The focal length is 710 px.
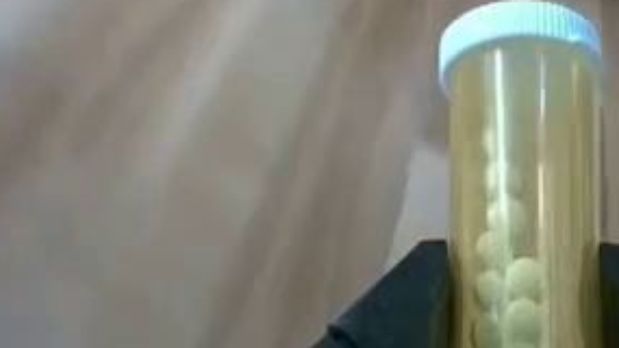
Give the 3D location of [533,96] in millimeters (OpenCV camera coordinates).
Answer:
(34, -12, 104)

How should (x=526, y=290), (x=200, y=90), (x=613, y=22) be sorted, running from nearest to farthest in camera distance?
(x=526, y=290), (x=200, y=90), (x=613, y=22)

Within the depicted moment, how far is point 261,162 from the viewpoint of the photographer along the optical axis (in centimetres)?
28.8

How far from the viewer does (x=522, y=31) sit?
107mm

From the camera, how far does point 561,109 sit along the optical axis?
10.4 centimetres

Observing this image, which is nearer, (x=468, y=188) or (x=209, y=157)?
(x=468, y=188)

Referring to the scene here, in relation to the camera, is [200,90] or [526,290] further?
[200,90]

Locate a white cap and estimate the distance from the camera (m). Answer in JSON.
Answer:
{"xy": [513, 20], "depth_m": 0.108}

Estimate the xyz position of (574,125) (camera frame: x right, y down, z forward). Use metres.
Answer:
(0.041, -0.008, 0.103)

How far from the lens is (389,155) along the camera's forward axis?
0.300 metres

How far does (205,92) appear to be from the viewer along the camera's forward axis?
30.5 cm

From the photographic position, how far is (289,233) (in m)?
0.271

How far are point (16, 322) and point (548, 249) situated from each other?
0.192 metres

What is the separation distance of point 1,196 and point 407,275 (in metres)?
0.207

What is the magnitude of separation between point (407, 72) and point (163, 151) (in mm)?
116

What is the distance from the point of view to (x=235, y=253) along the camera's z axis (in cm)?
26.3

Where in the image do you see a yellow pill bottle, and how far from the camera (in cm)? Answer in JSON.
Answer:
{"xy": [526, 249], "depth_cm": 9.5}

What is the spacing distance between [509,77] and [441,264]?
0.106 ft

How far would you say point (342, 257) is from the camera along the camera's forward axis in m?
0.268
